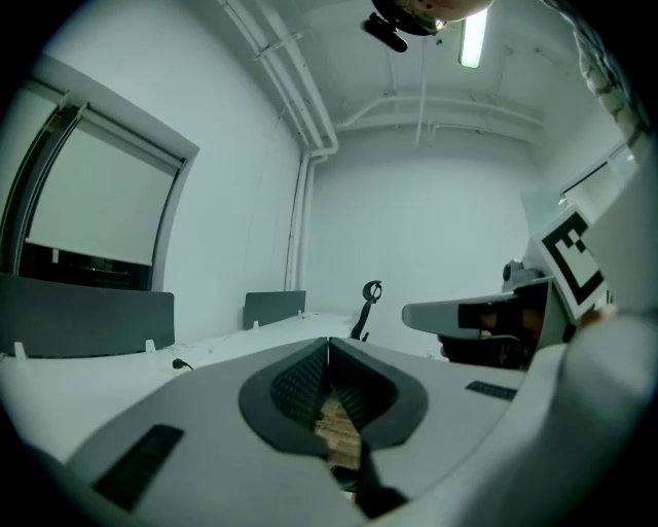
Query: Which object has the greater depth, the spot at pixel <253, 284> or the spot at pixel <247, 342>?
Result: the spot at pixel <253, 284>
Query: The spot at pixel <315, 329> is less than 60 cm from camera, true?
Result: no
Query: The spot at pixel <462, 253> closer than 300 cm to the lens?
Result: yes
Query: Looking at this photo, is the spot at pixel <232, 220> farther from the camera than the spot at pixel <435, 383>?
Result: yes
